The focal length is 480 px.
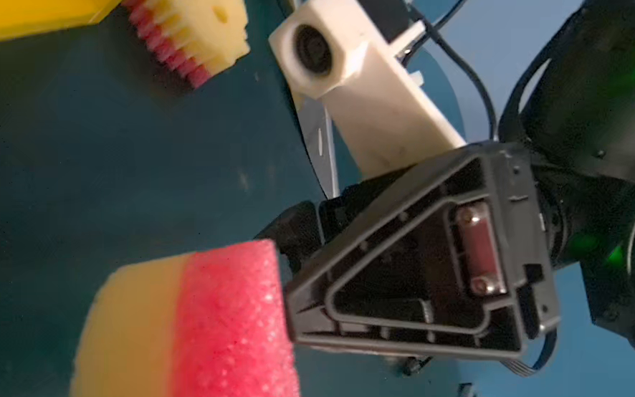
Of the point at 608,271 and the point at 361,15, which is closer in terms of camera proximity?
the point at 361,15

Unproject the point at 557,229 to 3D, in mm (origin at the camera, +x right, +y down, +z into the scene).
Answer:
(100, 14, 229)

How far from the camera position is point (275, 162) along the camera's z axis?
1.404 ft

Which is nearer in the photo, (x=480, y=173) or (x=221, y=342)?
(x=221, y=342)

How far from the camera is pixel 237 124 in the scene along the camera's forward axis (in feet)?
1.285

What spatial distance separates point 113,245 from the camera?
250mm

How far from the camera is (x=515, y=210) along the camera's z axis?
0.172m

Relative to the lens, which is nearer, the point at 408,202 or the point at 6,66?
the point at 408,202

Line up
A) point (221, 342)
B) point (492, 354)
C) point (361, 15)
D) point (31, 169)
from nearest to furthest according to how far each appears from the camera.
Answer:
point (221, 342) < point (492, 354) < point (361, 15) < point (31, 169)

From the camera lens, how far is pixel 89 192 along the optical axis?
24.6cm

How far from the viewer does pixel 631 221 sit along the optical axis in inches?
8.79

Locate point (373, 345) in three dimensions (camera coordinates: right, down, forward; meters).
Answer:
(0.016, 0.043, 0.151)

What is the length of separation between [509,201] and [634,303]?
10.9 centimetres

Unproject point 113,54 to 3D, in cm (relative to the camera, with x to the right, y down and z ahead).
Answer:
(-13.0, -8.3, 29.3)

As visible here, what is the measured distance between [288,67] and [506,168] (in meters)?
0.087

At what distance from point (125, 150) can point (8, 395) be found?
145mm

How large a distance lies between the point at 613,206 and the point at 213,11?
0.256 metres

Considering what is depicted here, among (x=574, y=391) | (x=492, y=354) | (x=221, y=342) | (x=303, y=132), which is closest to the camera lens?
(x=221, y=342)

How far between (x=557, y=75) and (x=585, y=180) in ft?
0.138

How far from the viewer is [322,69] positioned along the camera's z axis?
0.195 metres

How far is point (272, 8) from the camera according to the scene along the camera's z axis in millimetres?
509

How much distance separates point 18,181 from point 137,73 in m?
0.120

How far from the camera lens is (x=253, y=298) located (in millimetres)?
100
